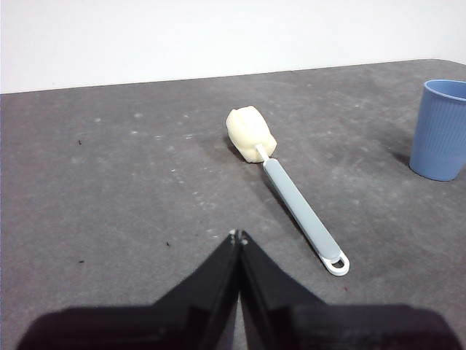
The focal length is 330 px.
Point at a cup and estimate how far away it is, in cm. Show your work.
Position in the image: (437, 158)
Edge pixels: (435, 179), (449, 80)
Span in pixels = √((449 − 435)² + (179 − 80)²) = 100 px
Physical span ≈ 12.8 cm
Depth = focal length × physical span / span in pixels = 330 × 12.8 / 100 = 42.2 cm
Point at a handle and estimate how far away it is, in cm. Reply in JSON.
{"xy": [330, 254], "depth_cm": 28.6}
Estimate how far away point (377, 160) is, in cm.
46.2
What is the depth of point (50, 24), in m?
0.62
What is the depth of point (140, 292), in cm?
25.9
